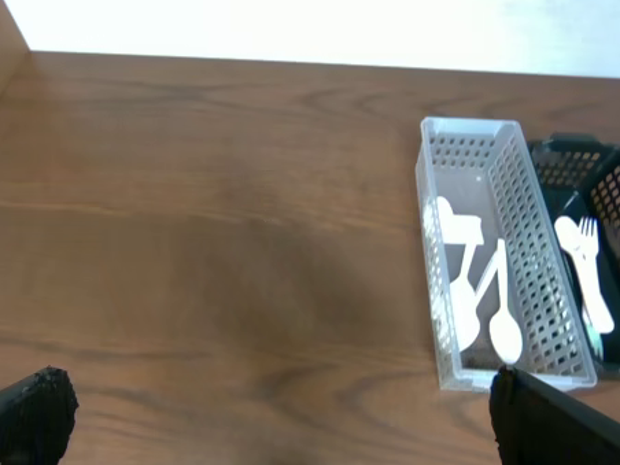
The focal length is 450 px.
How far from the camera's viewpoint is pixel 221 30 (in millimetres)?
742

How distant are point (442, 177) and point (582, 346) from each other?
11.55 inches

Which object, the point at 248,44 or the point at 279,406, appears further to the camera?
the point at 248,44

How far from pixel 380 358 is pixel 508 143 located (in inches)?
12.95

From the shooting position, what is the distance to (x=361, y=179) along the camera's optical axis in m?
0.653

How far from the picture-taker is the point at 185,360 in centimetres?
49.8

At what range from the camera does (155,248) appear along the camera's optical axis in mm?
574

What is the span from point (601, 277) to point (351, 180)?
33.5cm

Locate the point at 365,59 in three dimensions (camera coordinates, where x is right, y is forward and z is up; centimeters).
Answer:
(9.4, 78.0, 29.9)

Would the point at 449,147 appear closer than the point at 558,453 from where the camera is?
No

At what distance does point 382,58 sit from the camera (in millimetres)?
776

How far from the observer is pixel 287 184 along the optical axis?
0.641 meters

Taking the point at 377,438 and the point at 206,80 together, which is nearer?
the point at 377,438

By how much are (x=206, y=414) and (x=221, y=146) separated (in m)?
0.389

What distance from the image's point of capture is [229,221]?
60.2 cm

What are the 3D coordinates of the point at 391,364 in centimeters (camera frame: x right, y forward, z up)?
(9.1, 50.9, -14.8)

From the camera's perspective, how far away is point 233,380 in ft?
1.603

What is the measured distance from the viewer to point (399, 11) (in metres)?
0.704

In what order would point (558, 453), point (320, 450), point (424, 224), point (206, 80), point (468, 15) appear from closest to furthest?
point (558, 453) → point (320, 450) → point (424, 224) → point (468, 15) → point (206, 80)

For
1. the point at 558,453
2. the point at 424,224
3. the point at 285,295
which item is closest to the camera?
the point at 558,453

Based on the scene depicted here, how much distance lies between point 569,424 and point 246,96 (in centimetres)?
72.6

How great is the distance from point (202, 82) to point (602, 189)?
2.023ft

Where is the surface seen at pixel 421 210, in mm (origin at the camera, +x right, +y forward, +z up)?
(149, 612, 29)
